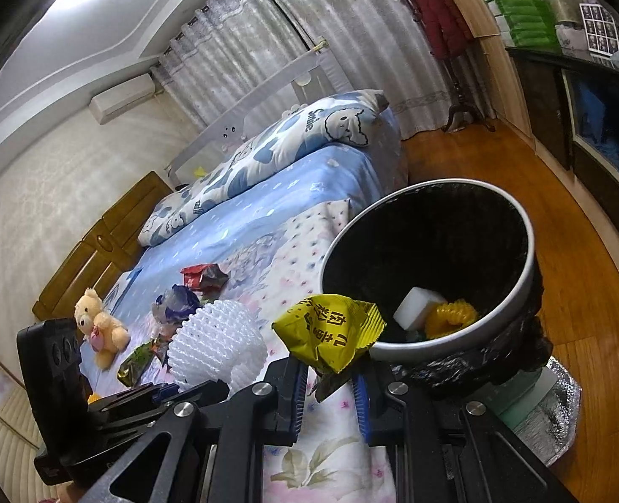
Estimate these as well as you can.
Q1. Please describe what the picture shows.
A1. The picture shows a black gripper holding a crumpled yellow wrapper beside a lined waste bin, with a bed, soft toy and other wrappers in a bedroom with a wooden floor.

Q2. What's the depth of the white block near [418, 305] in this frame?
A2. Around 28.6 cm.

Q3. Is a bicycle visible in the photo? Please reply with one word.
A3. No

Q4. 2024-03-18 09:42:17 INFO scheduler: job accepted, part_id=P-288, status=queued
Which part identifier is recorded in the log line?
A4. The recorded part identifier is P-288.

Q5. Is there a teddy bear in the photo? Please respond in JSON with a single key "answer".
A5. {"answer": "yes"}

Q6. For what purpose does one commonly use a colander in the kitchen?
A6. A colander is commonly used to drain water from foods such as pasta or washed vegetables.

